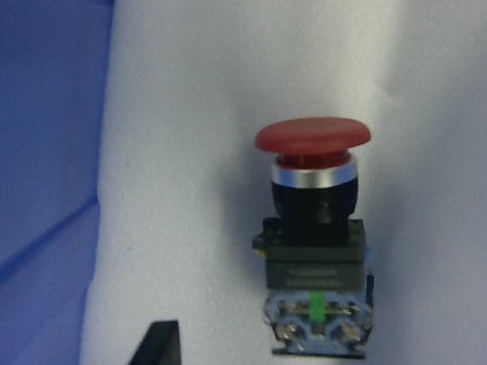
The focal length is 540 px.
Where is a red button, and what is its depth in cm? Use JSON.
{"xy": [311, 142], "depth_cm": 16.9}
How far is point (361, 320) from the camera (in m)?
0.177
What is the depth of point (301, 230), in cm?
17.8
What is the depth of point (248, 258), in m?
0.209
